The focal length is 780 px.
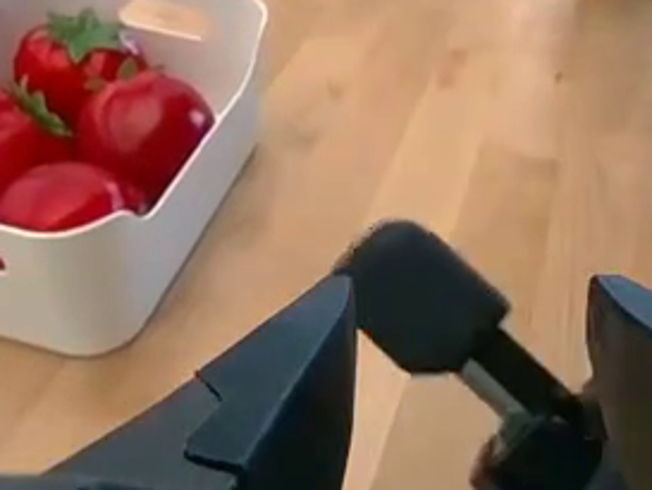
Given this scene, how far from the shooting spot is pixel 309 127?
46.7 cm

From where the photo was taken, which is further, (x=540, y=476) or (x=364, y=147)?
(x=364, y=147)

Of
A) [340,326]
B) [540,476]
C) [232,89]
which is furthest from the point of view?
[232,89]

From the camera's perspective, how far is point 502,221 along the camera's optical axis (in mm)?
412

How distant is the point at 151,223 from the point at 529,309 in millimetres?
179

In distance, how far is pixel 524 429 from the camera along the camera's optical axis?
0.19m

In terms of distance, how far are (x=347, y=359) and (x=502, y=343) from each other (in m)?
0.11

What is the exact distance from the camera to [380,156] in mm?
449

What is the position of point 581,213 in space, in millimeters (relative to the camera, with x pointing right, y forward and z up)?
(142, 417, 17)

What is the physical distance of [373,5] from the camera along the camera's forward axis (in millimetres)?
576

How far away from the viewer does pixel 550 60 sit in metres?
0.53

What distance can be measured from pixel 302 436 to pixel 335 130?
0.40m

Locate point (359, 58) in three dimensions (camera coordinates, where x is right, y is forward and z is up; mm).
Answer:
(24, 523, 128)

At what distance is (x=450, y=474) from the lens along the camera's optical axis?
310mm

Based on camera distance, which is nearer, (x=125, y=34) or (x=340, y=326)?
(x=340, y=326)

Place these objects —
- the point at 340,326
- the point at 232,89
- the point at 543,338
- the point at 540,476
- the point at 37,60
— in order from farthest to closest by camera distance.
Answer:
the point at 232,89, the point at 37,60, the point at 543,338, the point at 540,476, the point at 340,326

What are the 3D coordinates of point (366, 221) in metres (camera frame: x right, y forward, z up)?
(0.023, 0.411, 0.013)

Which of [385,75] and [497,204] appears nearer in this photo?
[497,204]

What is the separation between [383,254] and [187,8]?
28.6 cm

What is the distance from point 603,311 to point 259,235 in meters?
0.31

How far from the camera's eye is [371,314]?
0.19 m

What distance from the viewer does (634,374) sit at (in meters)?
0.09

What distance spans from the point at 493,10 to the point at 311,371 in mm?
550
